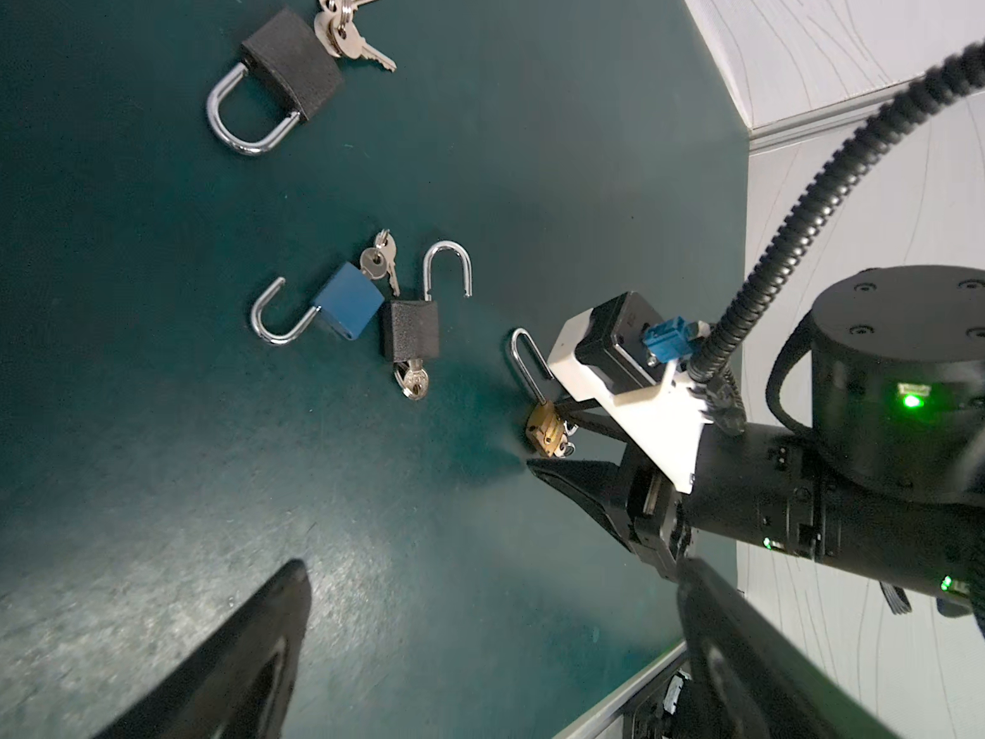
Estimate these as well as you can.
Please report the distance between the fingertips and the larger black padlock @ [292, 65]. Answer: ~0.192 m.
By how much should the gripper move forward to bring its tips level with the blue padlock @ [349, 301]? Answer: ~0.119 m.
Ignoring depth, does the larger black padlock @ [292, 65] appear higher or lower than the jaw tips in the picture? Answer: Higher.
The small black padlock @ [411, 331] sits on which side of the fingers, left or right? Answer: Left.
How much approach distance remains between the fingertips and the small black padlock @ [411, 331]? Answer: ~0.134 m.
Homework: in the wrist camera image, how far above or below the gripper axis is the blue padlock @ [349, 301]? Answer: Up: 0.017 m.
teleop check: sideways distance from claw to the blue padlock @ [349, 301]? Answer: Left: 0.062 m.
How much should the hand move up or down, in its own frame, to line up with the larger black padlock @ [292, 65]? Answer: Up: 0.104 m.
